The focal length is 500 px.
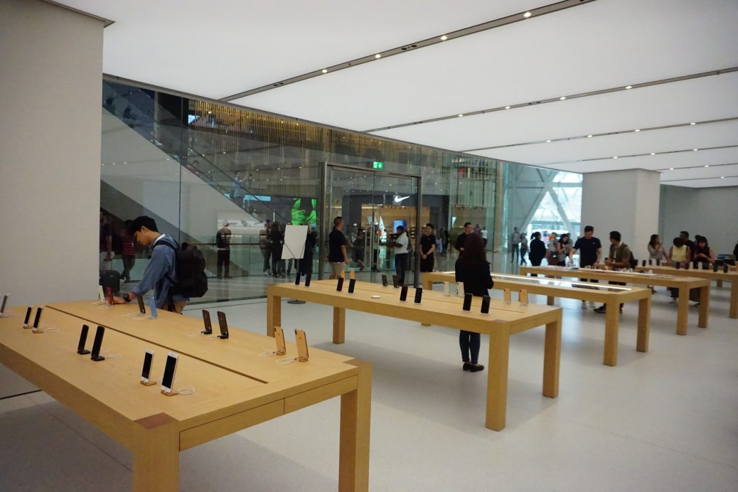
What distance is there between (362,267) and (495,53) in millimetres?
6580

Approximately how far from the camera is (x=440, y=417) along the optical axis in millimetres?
3811

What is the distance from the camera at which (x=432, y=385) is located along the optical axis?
460 centimetres

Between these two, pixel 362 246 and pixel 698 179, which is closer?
pixel 362 246

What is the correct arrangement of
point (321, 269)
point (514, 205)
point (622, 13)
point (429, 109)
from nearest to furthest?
point (622, 13) < point (429, 109) < point (321, 269) < point (514, 205)

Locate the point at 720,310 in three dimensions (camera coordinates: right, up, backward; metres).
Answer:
(7.01, -1.28, -9.94)

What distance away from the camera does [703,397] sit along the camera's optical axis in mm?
4504

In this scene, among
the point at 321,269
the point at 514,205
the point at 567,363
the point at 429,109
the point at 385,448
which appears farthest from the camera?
the point at 514,205

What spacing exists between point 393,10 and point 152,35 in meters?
2.39

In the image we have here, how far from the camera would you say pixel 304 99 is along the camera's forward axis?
22.6 feet

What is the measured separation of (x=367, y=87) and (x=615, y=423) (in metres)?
4.47

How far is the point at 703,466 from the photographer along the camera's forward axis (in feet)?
10.3

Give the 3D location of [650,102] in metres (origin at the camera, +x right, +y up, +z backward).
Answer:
(3.56, 1.81, -6.29)

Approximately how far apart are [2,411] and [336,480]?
8.79 feet

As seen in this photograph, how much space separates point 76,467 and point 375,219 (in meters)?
8.45

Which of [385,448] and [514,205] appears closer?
[385,448]

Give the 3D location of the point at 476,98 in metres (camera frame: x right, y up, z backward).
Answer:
(1.38, 1.89, -6.38)

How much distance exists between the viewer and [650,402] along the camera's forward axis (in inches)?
170

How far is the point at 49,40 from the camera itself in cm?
420

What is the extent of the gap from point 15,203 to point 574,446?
4651mm

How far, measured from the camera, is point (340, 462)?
2383mm

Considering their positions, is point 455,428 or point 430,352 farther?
point 430,352

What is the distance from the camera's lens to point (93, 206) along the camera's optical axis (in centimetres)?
453
